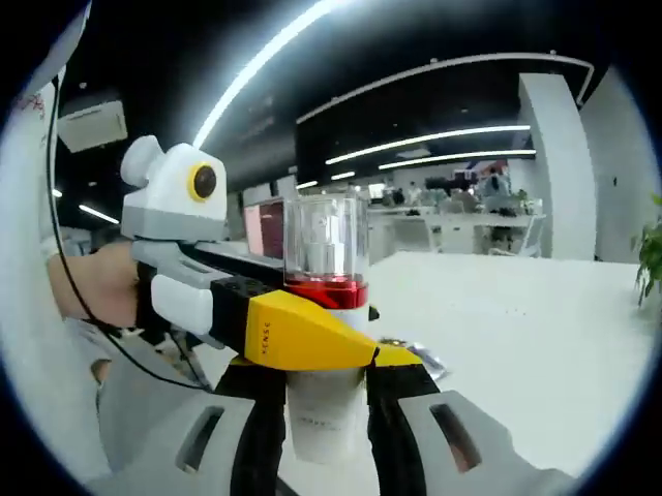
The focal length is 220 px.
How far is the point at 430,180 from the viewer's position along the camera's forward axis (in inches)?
177.88

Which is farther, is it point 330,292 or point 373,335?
point 373,335

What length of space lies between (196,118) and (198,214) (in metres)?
3.21

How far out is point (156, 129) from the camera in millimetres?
2130

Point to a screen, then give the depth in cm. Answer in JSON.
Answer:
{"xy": [264, 231], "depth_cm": 83.8}

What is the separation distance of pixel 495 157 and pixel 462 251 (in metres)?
3.34

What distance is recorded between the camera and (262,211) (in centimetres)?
82.6

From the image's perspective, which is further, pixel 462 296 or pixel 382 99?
pixel 382 99

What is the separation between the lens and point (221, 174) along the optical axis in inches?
5.59

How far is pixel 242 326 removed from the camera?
7.3 cm

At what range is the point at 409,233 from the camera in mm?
2089

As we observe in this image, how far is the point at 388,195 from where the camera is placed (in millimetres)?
5068

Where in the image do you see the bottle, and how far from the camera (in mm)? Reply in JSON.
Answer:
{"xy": [324, 249], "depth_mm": 86}

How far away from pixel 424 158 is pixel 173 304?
5162mm

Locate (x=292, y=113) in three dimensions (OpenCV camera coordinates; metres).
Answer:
(-0.109, -0.426, 0.584)

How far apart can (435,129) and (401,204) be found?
2003mm

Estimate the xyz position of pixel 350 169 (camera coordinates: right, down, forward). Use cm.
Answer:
(57.8, -199.4, 523.3)

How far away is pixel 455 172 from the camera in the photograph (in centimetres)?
413.6

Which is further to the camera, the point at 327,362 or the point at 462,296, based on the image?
the point at 462,296
